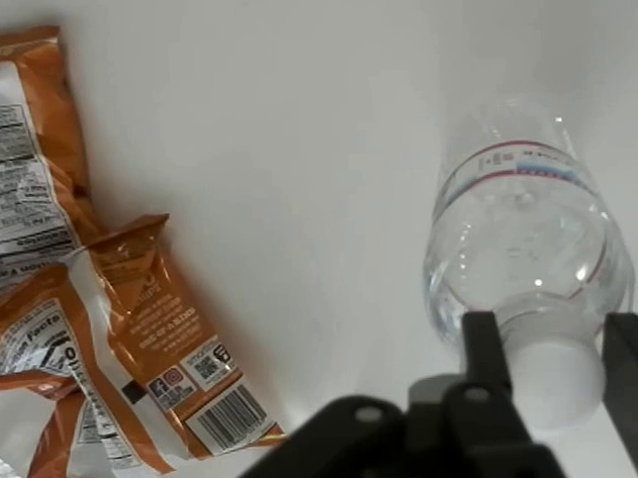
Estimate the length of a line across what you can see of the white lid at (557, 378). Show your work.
Real size ≈ 2.3 cm
Opposite edges: (549, 333), (566, 426)
Size in pixels = √((566 - 549)² + (426 - 333)²) = 95 px
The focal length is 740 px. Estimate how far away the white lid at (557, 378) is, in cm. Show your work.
Distance = focal length × real size / size in pixels = 740 × 2.3 / 95 = 17.9 cm
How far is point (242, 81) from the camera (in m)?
0.342
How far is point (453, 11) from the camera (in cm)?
32.4
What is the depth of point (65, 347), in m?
0.341
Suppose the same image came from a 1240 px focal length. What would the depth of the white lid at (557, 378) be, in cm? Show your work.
Distance = focal length × real size / size in pixels = 1240 × 2.3 / 95 = 30.0 cm
